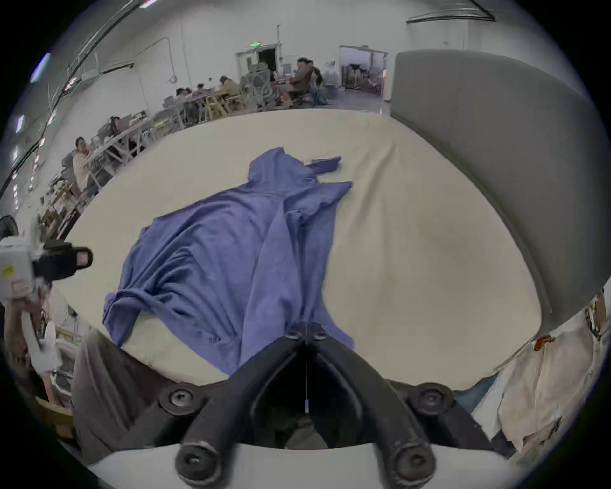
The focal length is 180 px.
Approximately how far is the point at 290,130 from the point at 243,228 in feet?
1.965

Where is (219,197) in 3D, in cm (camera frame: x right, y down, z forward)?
(-19.2, -10.5, 36.4)

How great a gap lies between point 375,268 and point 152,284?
1.223ft

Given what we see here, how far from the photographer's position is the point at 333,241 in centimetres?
29.2

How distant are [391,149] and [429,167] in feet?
0.499

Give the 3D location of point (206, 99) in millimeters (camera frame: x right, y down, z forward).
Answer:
(-2436, -3575, 3038)

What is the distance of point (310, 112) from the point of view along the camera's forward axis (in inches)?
37.31

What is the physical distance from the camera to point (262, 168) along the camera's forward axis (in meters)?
0.413

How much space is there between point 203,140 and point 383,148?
0.858 metres

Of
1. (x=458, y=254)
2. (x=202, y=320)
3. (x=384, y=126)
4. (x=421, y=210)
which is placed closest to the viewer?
(x=202, y=320)

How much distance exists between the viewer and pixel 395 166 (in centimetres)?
45.9

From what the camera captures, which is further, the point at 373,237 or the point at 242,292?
the point at 373,237

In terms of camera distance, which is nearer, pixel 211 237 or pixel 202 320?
pixel 202 320

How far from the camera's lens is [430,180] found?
1.386 ft

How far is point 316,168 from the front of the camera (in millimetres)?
424

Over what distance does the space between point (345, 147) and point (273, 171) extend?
0.297 meters

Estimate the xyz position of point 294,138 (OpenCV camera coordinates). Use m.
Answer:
(-0.042, -0.400, 0.608)

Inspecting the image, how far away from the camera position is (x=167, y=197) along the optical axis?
16.48 inches

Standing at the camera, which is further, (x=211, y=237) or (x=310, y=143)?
(x=310, y=143)

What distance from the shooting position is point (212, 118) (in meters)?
3.559

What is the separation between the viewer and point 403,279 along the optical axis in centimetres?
24.6

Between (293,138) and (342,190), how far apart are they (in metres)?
0.393

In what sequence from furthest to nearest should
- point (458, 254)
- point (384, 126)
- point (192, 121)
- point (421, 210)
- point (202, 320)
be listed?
point (192, 121) → point (384, 126) → point (421, 210) → point (458, 254) → point (202, 320)
